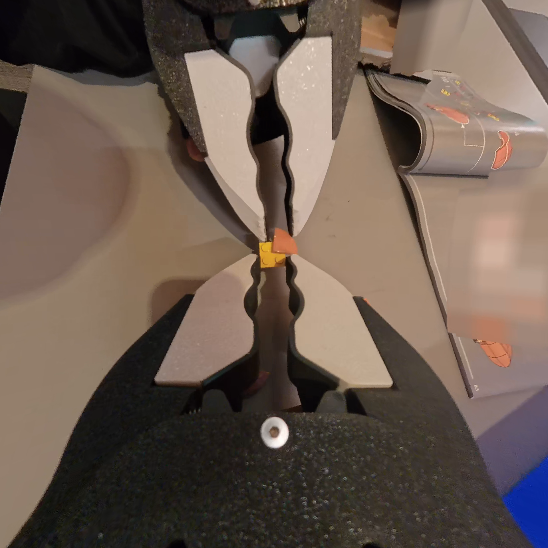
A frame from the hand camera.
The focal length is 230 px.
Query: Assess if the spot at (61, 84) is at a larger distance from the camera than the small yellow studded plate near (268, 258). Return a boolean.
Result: True
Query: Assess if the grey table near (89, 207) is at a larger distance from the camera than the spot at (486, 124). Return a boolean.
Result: False
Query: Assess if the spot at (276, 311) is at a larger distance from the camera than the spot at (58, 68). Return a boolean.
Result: False
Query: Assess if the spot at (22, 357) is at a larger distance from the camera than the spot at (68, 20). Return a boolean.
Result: False
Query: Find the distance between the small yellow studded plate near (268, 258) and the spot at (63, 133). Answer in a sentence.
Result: The vector from the small yellow studded plate near (268, 258) to the spot at (63, 133) has a length of 184 millimeters.
